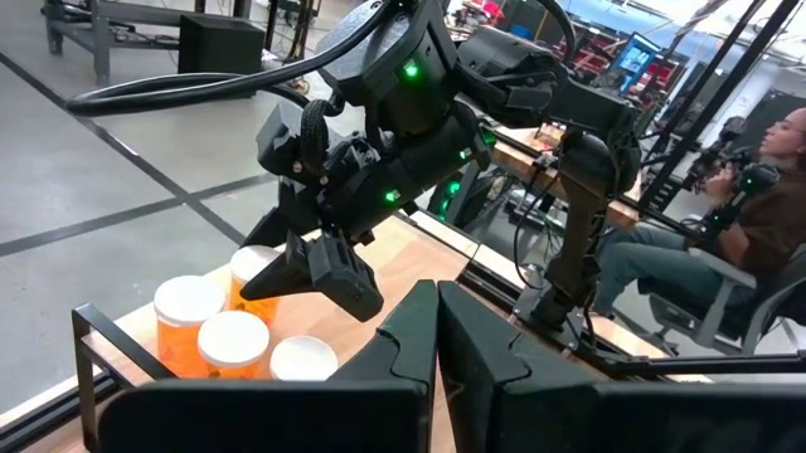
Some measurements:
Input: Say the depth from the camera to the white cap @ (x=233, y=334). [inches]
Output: Its depth is about 11.0 inches.
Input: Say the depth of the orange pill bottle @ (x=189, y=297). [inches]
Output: Its depth is about 11.5 inches.
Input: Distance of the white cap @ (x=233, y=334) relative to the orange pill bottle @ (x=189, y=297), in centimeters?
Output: Around 4.7 centimeters.
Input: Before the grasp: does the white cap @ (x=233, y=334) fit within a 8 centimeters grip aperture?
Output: yes
